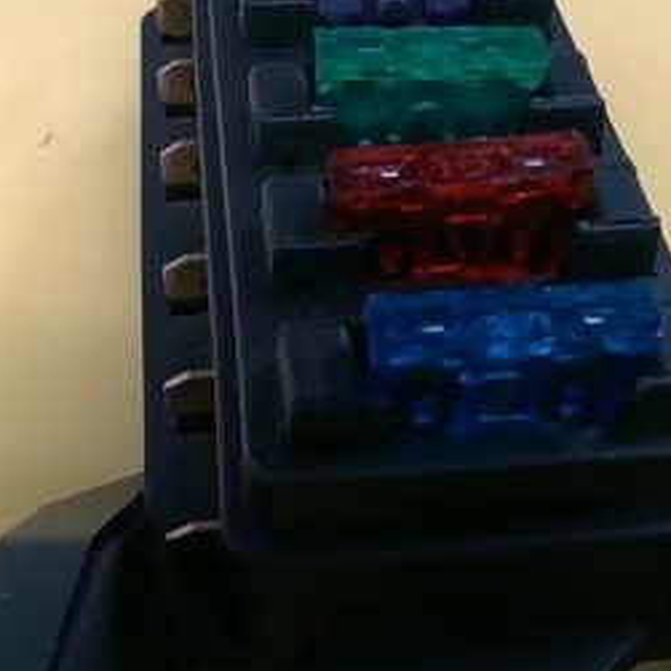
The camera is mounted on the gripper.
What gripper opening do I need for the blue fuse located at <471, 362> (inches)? about 0.4in
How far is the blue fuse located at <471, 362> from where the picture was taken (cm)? about 7.2cm
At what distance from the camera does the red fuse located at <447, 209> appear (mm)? about 84mm
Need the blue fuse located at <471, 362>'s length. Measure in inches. about 0.8in
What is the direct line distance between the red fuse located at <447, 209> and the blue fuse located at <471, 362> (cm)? about 1.7cm
